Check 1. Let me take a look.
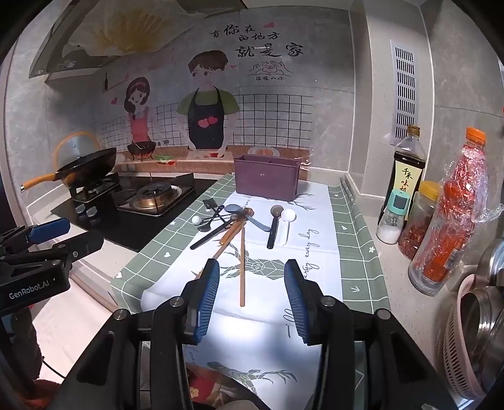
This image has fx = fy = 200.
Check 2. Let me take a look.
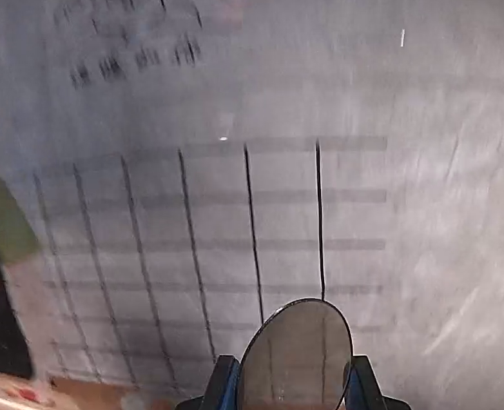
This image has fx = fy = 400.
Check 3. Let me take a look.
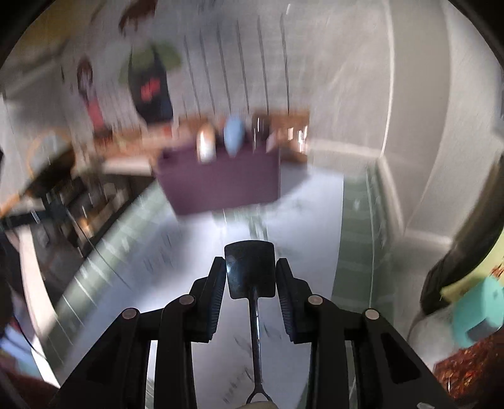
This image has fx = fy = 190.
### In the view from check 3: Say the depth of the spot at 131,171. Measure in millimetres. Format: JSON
{"value_mm": 497}

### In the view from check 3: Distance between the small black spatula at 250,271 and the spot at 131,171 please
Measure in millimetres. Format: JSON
{"value_mm": 553}

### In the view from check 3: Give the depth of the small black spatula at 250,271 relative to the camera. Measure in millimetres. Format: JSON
{"value_mm": 111}

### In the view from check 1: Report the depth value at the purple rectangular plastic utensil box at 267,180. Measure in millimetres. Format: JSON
{"value_mm": 541}

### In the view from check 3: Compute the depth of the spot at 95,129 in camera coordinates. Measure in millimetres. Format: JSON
{"value_mm": 567}

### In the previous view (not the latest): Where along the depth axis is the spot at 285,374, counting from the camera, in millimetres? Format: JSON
{"value_mm": 107}

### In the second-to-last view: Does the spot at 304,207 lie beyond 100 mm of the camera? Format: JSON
{"value": true}

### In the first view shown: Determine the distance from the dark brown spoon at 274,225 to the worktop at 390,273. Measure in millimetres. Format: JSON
{"value_mm": 271}

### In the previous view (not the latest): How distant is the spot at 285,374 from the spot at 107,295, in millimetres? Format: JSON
{"value_mm": 215}

